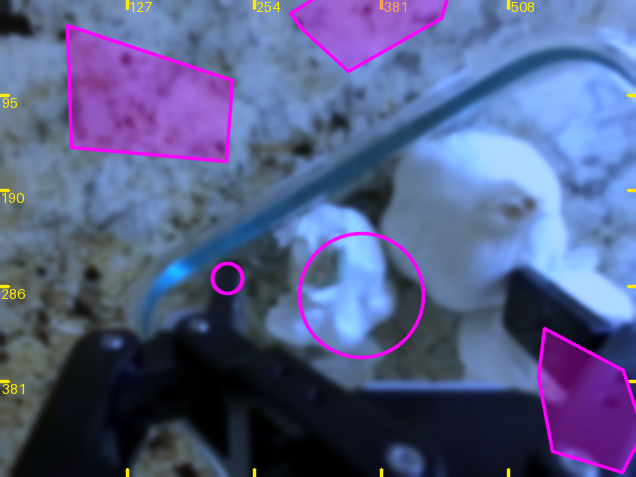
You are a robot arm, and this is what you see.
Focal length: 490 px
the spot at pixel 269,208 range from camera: 0.194 m
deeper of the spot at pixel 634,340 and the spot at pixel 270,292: the spot at pixel 270,292
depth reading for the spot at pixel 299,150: 0.191 m
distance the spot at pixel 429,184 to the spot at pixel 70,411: 0.121 m
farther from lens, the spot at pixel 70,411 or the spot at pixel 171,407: the spot at pixel 171,407
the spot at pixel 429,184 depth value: 0.160 m
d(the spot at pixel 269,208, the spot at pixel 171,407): 0.098 m
